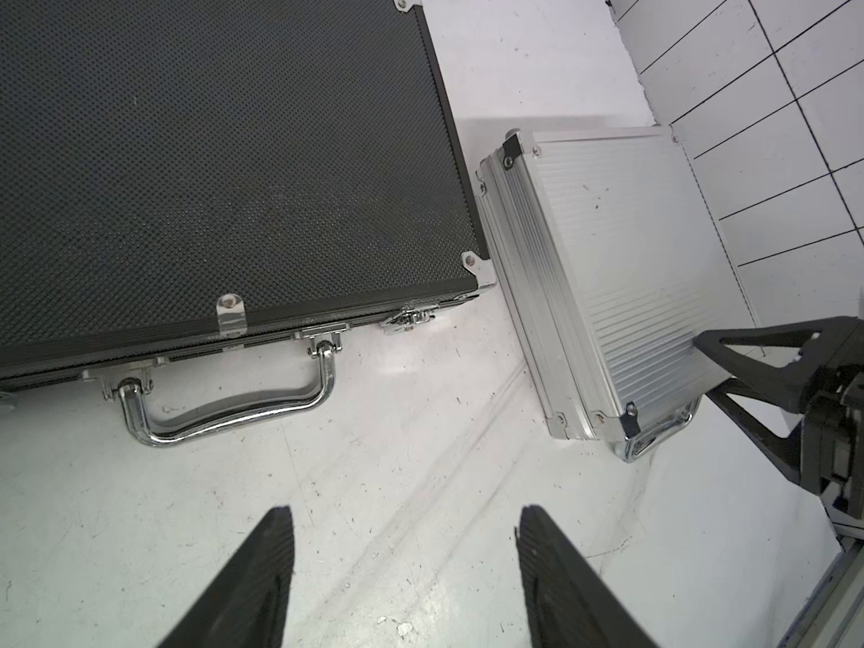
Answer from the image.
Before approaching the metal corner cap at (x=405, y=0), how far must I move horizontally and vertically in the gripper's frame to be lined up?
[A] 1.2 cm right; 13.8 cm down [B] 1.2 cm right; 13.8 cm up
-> B
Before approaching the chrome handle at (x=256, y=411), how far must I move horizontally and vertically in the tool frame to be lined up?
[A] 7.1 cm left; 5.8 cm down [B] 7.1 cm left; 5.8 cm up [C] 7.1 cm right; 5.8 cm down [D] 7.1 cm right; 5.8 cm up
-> A
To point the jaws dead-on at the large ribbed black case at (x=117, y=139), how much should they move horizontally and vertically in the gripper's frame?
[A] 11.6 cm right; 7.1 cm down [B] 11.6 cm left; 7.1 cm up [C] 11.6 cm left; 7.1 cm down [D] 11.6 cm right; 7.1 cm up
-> B
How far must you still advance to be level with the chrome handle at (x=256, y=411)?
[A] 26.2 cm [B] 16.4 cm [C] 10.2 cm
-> C
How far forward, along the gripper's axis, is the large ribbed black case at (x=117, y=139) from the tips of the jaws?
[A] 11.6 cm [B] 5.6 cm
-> A
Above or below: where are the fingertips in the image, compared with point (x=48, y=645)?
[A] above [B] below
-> A
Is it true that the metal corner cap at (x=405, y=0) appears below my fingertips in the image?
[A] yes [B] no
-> B
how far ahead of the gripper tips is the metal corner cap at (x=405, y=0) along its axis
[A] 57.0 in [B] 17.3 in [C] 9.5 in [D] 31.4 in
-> C
